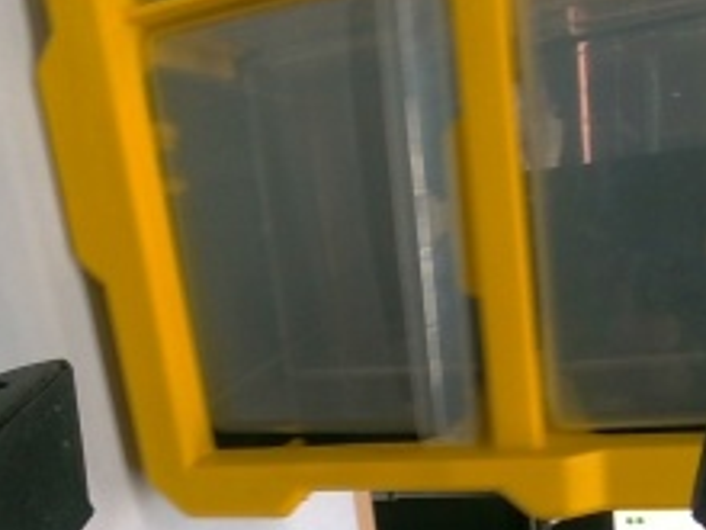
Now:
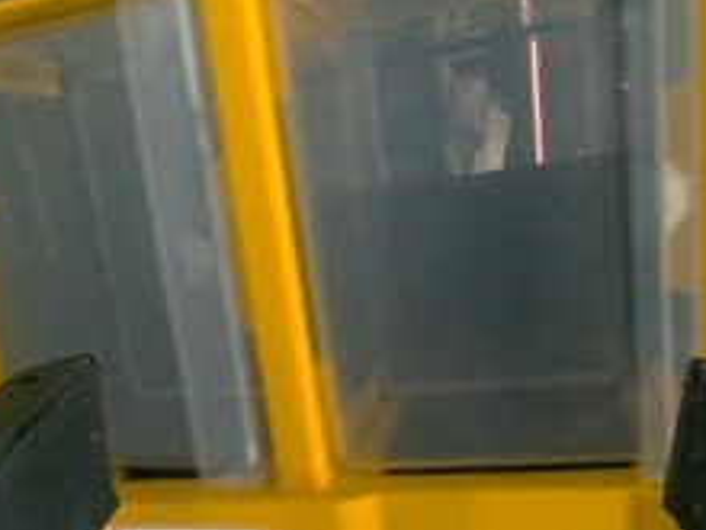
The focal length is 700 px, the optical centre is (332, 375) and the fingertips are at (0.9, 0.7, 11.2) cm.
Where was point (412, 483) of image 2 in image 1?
[631, 440]
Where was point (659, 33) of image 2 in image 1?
out of view
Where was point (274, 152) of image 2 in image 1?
[510, 118]
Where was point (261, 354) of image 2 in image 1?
[485, 317]
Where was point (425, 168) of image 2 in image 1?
[626, 139]
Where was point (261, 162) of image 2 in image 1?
[498, 128]
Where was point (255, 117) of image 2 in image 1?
[495, 84]
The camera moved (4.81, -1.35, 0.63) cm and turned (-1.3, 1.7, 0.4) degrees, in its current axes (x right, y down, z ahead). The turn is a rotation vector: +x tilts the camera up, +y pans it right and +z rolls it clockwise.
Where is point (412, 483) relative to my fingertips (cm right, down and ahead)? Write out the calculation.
Match in image 1: (631, 440)
Lens distortion: small
With the camera's turn undone = (631, 440) rotated by (1.3, -1.7, -0.4) degrees = (607, 421)
Disparity in x = 607 - 412 = 195 px
Pixels from centre = 607 - 332 = 275 px
Depth = (focal length × move right - pixels from centre × move ahead) / disparity = (700 × 4.81 - 275 × 0.63) / 195 = (3367 - 173.25) / 195 = 3193.75 / 195 = 16.4 cm
Right of the camera = (x - centre x) × depth / focal length = (412 - 332) × 16.4 / 700 = 1.9 cm
Down from the camera = (y - centre y) × depth / focal length = (483 - 375) × 16.4 / 700 = 2.5 cm
Offset = (right, down, depth) - fingertips = (1.9, 2.5, 16.4) - (0.9, 0.7, 11.2) = (1.0, 1.8, 5.2) cm
Between the fingers? no
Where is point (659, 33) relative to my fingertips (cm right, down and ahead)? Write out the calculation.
Match in image 1: out of view, so can't triangulate
Depth ≈ 12.6 cm
Right of the camera = (x - centre x) × depth / focal length = (659 - 332) × 12.6 / 700 = 5.9 cm
Down from the camera = (y - centre y) × depth / focal length = (33 - 375) × 12.6 / 700 = -6.2 cm
Offset = (right, down, depth) - fingertips = (5.9, -6.2, 12.6) - (0.9, 0.7, 11.2) = (5.0, -6.9, 1.4) cm
Between the fingers? no
